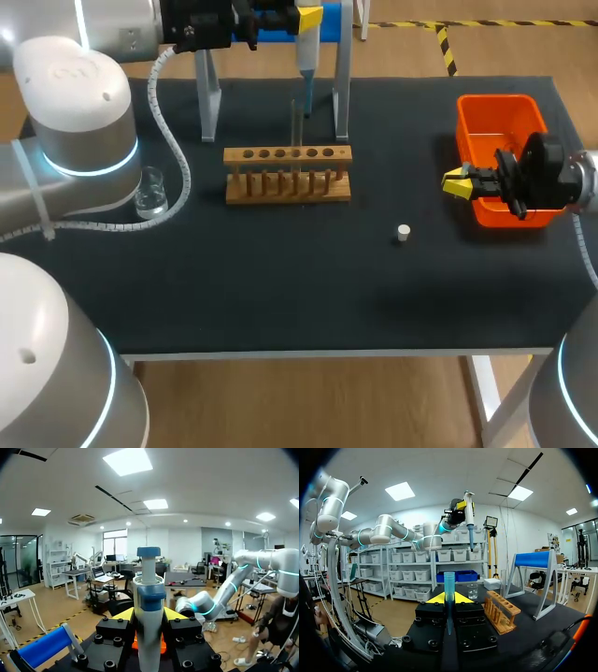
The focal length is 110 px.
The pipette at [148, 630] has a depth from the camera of 0.09 m.
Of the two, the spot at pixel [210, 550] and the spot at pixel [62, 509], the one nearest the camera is the spot at pixel [62, 509].
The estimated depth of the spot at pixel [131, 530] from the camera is 5.66 m.
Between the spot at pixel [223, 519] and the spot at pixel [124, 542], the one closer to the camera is the spot at pixel [223, 519].
